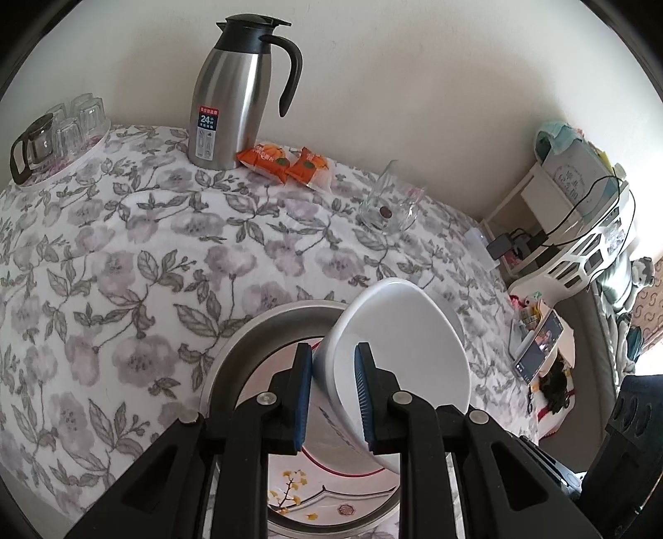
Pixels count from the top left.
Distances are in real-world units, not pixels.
Give me the direct distance from the spot at pixel (373, 281) to the spot at pixel (178, 300). approximately 10.7 inches
The spot at pixel (151, 300) is how far from the spot at pixel (292, 436)? approximately 10.3 inches
Say whether the spot at pixel (178, 300) is located less than 4 inches from the camera that shot this. Answer yes or no. no
